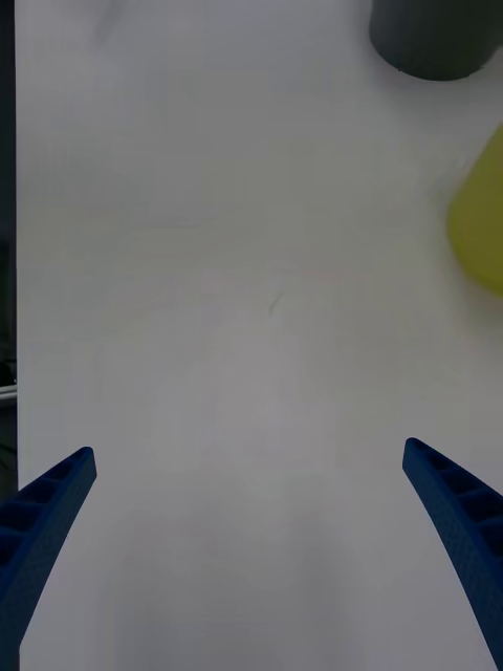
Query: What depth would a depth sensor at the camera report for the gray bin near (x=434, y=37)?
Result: ~17.2 in
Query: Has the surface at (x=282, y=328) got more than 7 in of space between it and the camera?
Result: Yes
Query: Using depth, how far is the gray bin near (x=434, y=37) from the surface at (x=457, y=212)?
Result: ~8.2 in
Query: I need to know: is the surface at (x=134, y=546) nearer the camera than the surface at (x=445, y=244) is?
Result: Yes
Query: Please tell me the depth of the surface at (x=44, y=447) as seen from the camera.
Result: ~12.7 in
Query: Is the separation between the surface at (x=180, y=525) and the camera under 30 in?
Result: Yes
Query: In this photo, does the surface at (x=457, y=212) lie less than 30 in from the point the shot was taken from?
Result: Yes
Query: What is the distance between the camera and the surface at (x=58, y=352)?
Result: ~13.7 in
